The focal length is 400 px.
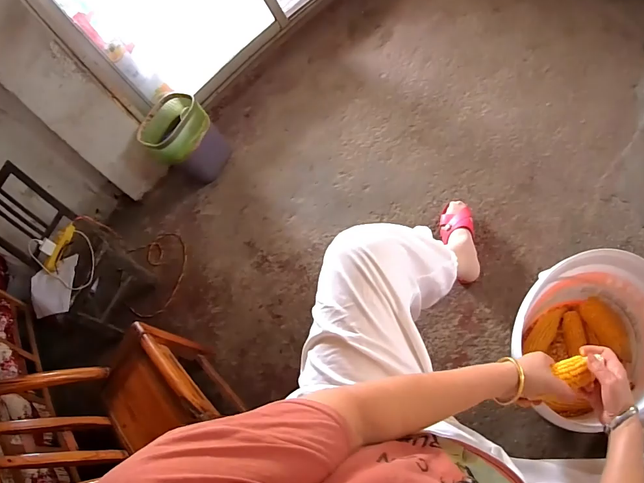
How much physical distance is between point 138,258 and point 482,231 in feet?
4.398

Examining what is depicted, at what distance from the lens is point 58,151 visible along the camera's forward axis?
127.9 cm

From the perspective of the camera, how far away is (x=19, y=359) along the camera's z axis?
102.9 cm

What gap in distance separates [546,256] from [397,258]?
0.522 metres

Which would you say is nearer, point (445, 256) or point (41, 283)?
point (445, 256)

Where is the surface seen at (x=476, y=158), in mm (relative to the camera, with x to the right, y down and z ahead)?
(472, -245, 1139)

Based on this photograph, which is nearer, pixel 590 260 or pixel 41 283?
pixel 590 260

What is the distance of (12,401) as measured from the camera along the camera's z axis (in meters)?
0.863

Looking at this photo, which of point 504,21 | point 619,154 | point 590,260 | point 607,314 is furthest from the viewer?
point 504,21

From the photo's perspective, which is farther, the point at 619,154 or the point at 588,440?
the point at 619,154

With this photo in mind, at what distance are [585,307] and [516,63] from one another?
93.8 cm

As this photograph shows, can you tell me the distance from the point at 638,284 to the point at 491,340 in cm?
41.5

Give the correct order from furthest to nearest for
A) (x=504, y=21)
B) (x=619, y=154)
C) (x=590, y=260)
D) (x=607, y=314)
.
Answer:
(x=504, y=21) > (x=619, y=154) > (x=607, y=314) > (x=590, y=260)

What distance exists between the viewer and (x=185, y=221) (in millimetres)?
1546

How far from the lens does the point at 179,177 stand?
163.0cm

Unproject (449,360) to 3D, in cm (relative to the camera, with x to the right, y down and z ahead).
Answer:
(31.3, 30.4, 93.3)

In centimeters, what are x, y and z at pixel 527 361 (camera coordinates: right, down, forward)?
(27.9, 17.3, 48.2)

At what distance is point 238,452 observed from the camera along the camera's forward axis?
22.5cm

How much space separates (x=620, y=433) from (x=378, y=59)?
59.11 inches

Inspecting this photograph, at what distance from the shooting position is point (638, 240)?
84.5cm

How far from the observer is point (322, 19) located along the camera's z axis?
5.478 feet

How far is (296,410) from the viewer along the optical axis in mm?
340

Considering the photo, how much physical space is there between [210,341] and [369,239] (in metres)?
0.819
